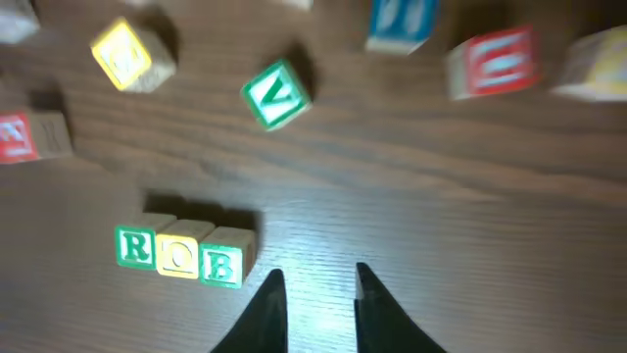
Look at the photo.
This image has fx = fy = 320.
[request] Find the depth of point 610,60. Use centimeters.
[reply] 15.9
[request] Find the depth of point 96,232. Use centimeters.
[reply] 25.5
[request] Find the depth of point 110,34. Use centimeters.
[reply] 19.0
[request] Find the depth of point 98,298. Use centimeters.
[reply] 26.8
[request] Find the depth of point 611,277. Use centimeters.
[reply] 20.9
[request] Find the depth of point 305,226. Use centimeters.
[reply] 23.0
